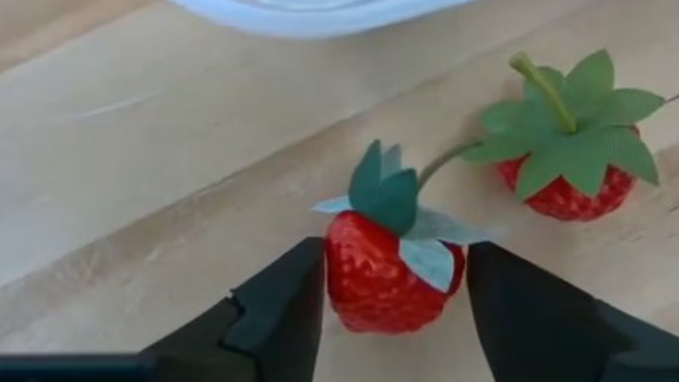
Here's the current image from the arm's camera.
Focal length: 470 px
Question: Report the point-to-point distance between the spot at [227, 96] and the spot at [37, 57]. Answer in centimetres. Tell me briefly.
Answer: 5 centimetres or so.

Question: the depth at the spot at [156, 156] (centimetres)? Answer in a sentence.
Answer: It's roughly 12 centimetres from the lens.

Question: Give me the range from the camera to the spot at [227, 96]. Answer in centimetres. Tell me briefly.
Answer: Estimated at 12 centimetres.

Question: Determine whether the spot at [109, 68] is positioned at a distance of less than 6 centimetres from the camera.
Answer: No

